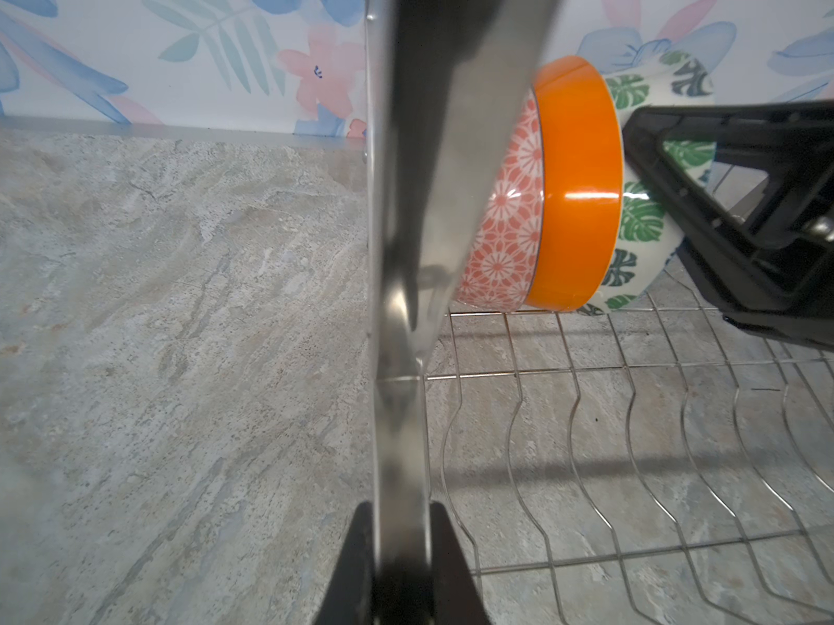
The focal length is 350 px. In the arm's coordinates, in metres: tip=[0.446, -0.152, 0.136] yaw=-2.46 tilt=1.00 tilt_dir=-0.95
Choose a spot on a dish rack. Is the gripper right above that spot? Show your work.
Dish rack: at (703, 513)
Spot straight below the gripper: (406, 523)
Error right in the image ≈ 0.200 m
Error up in the image ≈ 0.009 m
Image right, in the arm's axes = (cos(yaw), sin(yaw)) = (cos(-2.46), sin(-2.46)) = (-0.777, -0.630)
Image up, in the arm's axes = (-sin(yaw), cos(yaw)) = (0.630, -0.777)
Move = error right × image right + error up × image up = 0.200 × (-0.777, -0.630) + 0.009 × (0.630, -0.777) = (-0.150, -0.133) m
Target = tip + move = (0.446, -0.152) + (-0.150, -0.133) = (0.296, -0.285) m
Length of the move = √((-0.150)² + (-0.133)²) = 0.200 m
Lined up (within 0.02 m)? 0.200 ≥ 0.02, so no
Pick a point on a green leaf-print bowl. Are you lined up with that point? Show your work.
Green leaf-print bowl: at (669, 81)
Spot straight below the gripper: (406, 523)
Error right in the image ≈ 0.101 m
Error up in the image ≈ 0.141 m
Image right, in the arm's axes = (cos(yaw), sin(yaw)) = (cos(-2.46), sin(-2.46)) = (-0.777, -0.630)
Image up, in the arm's axes = (-sin(yaw), cos(yaw)) = (0.630, -0.777)
Move = error right × image right + error up × image up = 0.101 × (-0.777, -0.630) + 0.141 × (0.630, -0.777) = (0.010, -0.173) m
Target = tip + move = (0.446, -0.152) + (0.010, -0.173) = (0.456, -0.325) m
Length of the move = √(0.010² + (-0.173)²) = 0.173 m
Lined up (within 0.02 m)? 0.173 ≥ 0.02, so no
